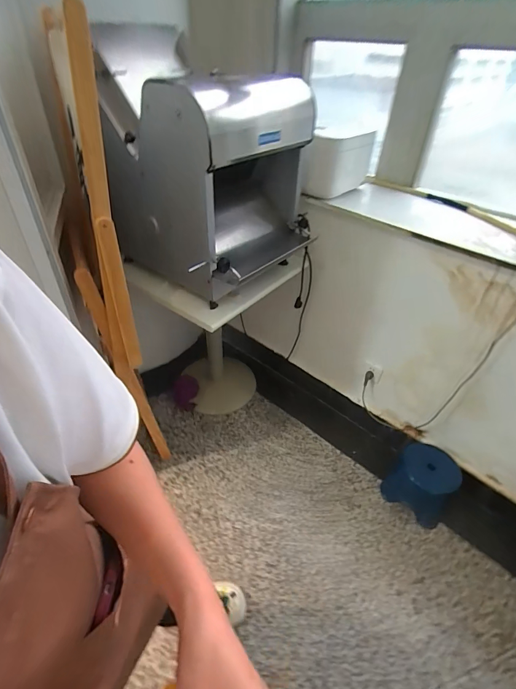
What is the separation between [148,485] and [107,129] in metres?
1.291

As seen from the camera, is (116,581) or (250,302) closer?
(116,581)

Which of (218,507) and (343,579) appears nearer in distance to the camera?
(343,579)

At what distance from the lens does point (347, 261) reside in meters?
1.489

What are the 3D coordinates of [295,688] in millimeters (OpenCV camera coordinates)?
(111, 1014, 1059)

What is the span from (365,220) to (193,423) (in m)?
1.211

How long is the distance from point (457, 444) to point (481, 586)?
498mm

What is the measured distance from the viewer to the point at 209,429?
1778 mm

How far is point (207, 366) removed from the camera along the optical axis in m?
2.048

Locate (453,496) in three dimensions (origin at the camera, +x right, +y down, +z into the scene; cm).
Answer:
(80.6, 62.4, 147.9)

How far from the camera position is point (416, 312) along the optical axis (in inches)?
55.03

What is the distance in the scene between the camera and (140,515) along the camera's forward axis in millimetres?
335

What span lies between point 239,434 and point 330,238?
100.0 centimetres

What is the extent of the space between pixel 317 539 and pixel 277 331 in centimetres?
100.7

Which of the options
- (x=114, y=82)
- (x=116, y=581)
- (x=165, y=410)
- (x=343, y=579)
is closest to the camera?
(x=116, y=581)

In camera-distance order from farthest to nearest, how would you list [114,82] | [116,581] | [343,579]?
[343,579]
[114,82]
[116,581]

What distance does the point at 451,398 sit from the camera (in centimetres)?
142.7

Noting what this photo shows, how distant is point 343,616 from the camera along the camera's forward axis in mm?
1202

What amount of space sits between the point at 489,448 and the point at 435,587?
551 millimetres

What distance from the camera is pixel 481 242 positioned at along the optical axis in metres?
1.169

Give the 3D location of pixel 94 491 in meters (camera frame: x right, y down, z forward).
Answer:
(-0.158, 0.142, 0.347)

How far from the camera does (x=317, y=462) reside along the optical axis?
1639 mm

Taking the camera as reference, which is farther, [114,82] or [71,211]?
[71,211]
